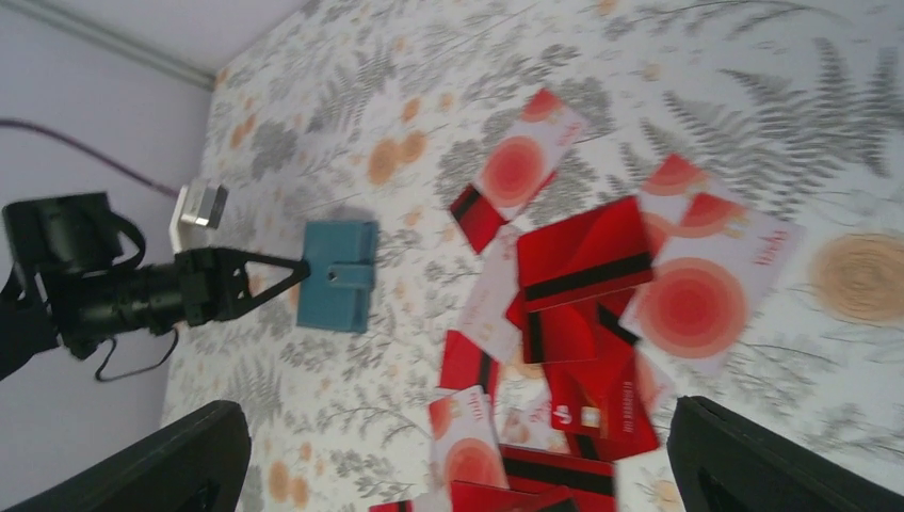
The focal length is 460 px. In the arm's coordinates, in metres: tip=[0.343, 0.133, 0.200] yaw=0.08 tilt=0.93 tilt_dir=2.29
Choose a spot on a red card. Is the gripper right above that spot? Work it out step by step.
Red card: pixel (585, 258)
Spot straight below the gripper: (699, 397)
Offset right in the image ≈ -0.055 m
Offset up in the image ≈ 0.083 m
Image right, in the arm's axes = (cos(yaw), sin(yaw)) = (cos(0.08), sin(0.08)) = (0.997, 0.080)
Image up, in the arm's axes = (-sin(yaw), cos(yaw)) = (-0.080, 0.997)
Move = offset right × image right + offset up × image up = -0.055 × (0.997, 0.080) + 0.083 × (-0.080, 0.997) = (-0.061, 0.078) m
Goal = tip + move = (0.343, 0.133) + (-0.061, 0.078) = (0.282, 0.211) m
Length of the move = √((-0.061)² + 0.078²) = 0.099 m
Lined up (within 0.02 m)? 0.099 ≥ 0.02, so no
